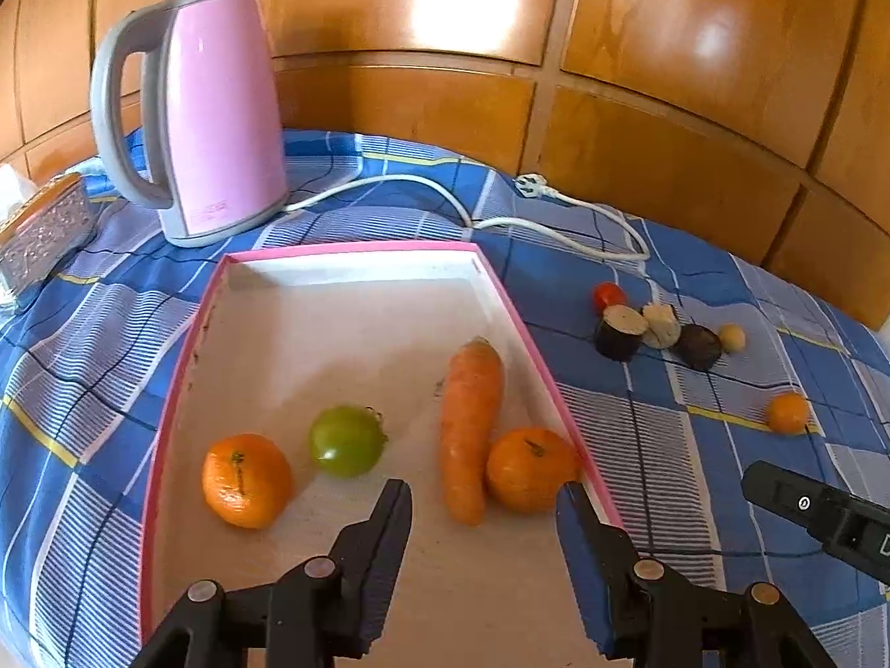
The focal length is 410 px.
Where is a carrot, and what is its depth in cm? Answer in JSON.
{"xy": [472, 395], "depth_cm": 19.0}
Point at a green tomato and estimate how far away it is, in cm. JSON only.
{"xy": [347, 437], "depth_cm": 16.0}
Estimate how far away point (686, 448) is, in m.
0.226
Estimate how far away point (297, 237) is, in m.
0.298
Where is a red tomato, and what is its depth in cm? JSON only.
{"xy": [608, 293], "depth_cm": 29.5}
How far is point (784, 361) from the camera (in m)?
0.300
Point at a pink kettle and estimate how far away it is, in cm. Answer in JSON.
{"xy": [215, 180], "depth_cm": 25.9}
